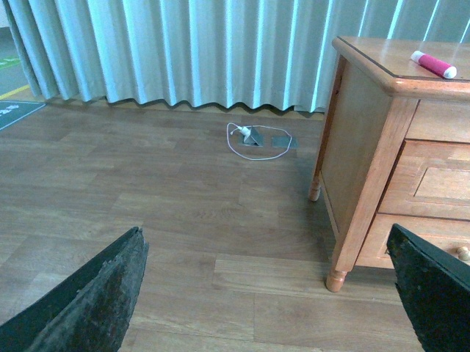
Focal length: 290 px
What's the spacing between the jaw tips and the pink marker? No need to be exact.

0.44 m

